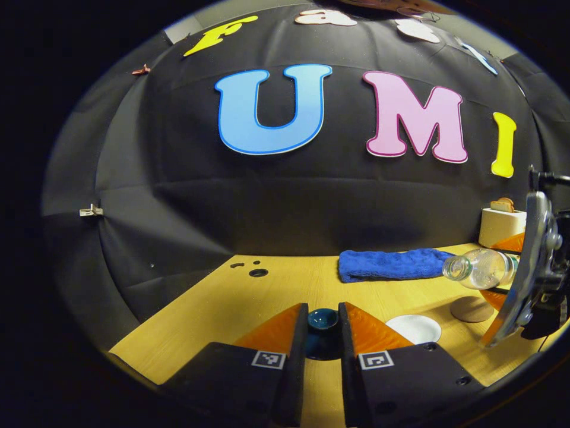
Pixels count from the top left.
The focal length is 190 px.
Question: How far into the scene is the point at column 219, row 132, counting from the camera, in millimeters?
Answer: Roughly 451 mm.

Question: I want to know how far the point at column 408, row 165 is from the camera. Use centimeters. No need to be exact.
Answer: That's 41 cm.

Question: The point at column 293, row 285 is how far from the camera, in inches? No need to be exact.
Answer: 17 in.

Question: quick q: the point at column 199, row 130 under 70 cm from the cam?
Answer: Yes.

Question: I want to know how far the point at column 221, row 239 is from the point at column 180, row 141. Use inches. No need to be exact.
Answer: Roughly 15 in.

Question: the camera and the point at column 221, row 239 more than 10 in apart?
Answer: Yes.

